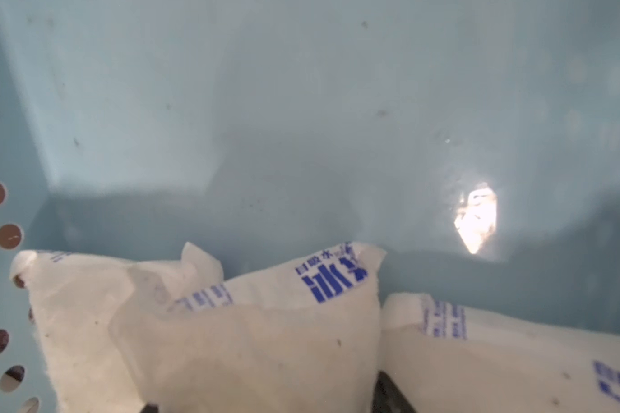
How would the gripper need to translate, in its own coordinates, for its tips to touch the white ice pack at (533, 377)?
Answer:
Right 71 millimeters, then up 12 millimeters, then back 6 millimeters
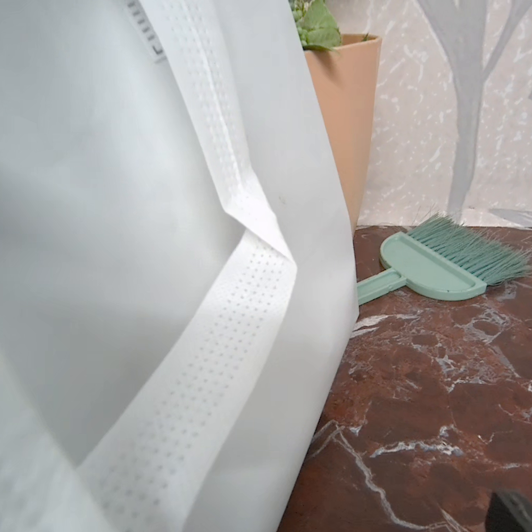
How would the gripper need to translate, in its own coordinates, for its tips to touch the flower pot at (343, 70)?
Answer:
Right 16 millimeters, then up 115 millimeters, then forward 204 millimeters
